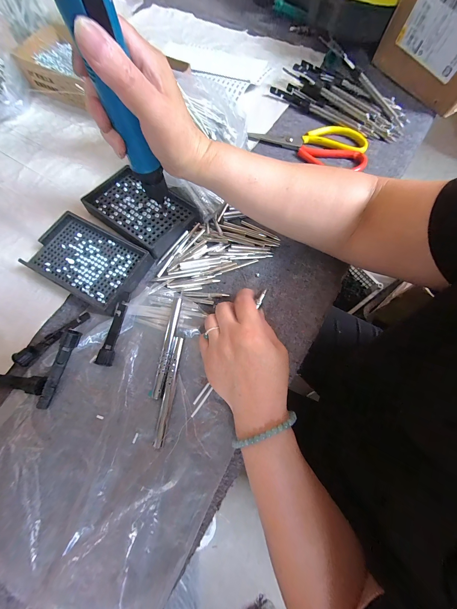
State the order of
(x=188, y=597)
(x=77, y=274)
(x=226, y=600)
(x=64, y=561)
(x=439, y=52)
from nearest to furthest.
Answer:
(x=64, y=561) < (x=77, y=274) < (x=439, y=52) < (x=188, y=597) < (x=226, y=600)

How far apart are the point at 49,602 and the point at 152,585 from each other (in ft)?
0.264

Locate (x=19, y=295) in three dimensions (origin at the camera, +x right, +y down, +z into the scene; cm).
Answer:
(-26.4, -1.1, 28.6)

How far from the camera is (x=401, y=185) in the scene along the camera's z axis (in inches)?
8.74

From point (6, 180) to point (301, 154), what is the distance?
46.5cm

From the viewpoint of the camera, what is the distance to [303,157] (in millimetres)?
372

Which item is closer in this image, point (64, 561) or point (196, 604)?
point (64, 561)

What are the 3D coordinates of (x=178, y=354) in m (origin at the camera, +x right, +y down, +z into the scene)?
(-0.056, 0.057, 0.253)

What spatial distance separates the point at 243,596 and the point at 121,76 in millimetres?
1121

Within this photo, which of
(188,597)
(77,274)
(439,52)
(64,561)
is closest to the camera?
(64,561)

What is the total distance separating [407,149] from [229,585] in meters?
1.159

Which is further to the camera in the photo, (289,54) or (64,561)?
(289,54)

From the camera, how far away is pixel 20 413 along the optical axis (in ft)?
0.759

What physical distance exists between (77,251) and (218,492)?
1.044 ft

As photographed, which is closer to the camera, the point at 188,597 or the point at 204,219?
the point at 204,219

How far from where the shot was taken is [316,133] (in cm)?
37.8

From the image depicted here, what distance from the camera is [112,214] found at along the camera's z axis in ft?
1.017

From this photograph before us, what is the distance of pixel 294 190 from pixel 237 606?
3.453ft

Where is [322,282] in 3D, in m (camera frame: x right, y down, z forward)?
(0.122, -0.029, 0.294)

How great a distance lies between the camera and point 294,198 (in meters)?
0.229

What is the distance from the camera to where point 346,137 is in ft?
1.266

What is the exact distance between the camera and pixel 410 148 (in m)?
0.387

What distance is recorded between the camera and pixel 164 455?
0.739 ft
